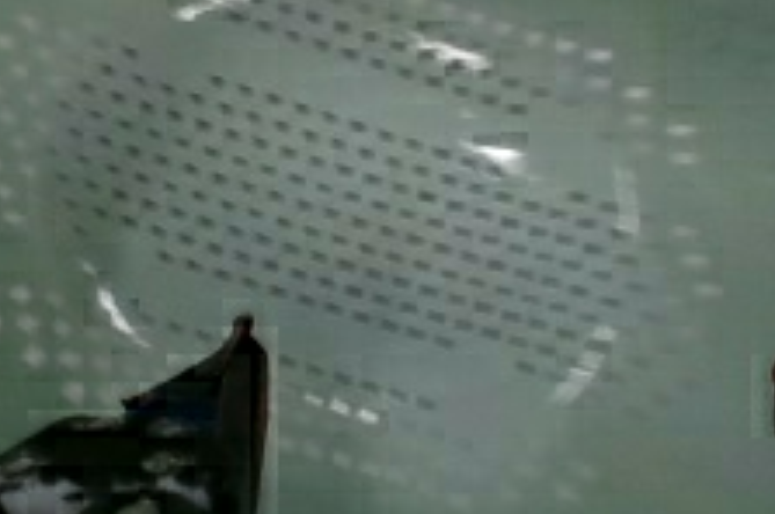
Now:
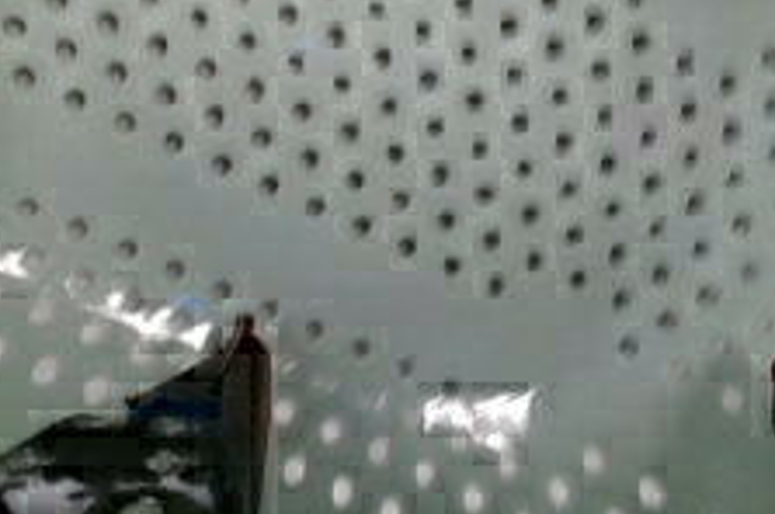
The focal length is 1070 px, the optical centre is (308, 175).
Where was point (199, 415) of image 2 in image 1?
on the gripper
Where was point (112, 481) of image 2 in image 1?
on the gripper
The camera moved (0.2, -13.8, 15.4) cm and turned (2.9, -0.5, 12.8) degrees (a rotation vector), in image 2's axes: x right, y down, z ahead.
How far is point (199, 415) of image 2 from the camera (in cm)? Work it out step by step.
In image 1: it moves with the camera, so can't triangulate
Depth: about 12.6 cm
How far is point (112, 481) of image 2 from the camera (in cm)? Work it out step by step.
In image 1: it moves with the camera, so can't triangulate
Depth: about 10.9 cm
